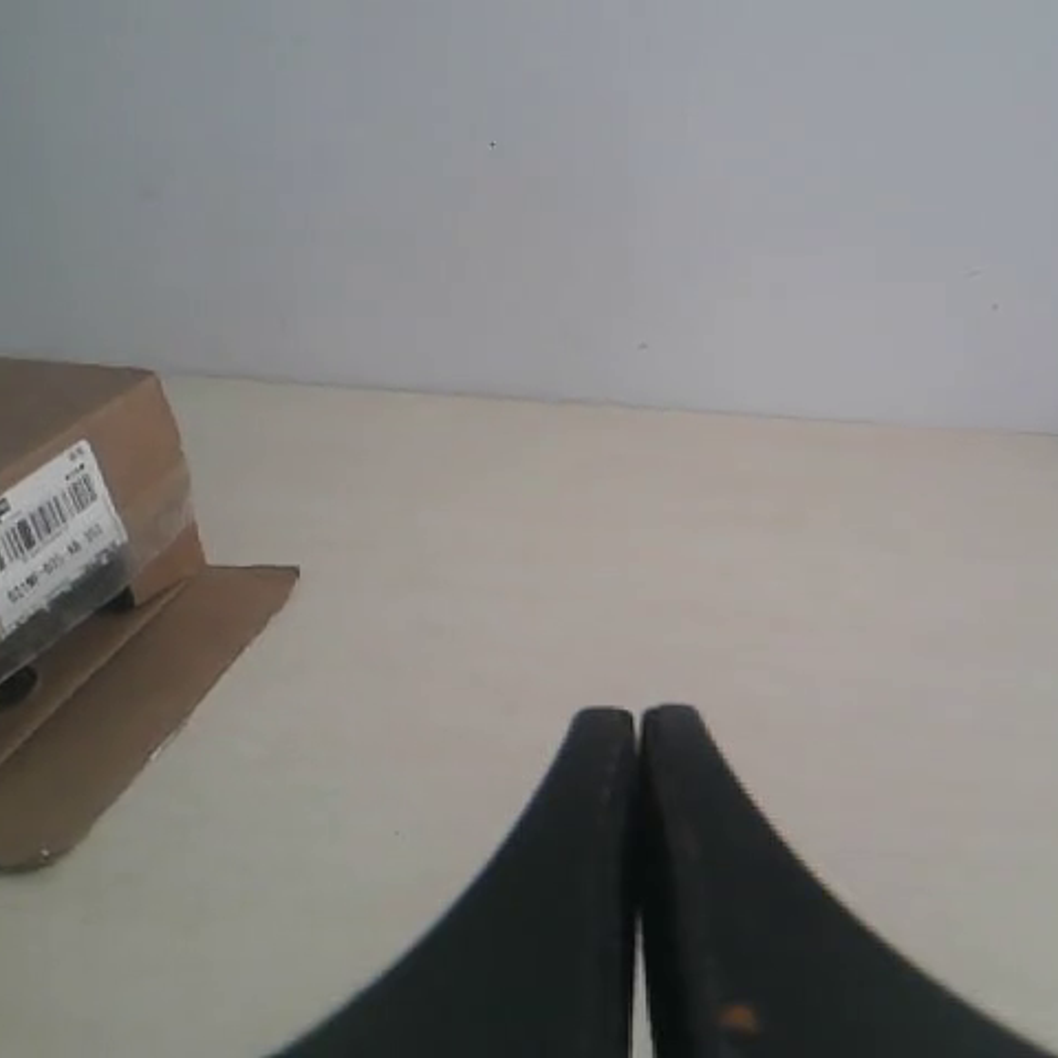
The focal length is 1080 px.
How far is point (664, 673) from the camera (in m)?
0.455
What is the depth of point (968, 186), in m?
0.600
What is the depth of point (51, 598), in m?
0.402
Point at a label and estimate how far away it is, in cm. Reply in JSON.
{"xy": [34, 541], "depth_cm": 39.4}
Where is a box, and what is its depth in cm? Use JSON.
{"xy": [82, 627], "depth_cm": 44.0}
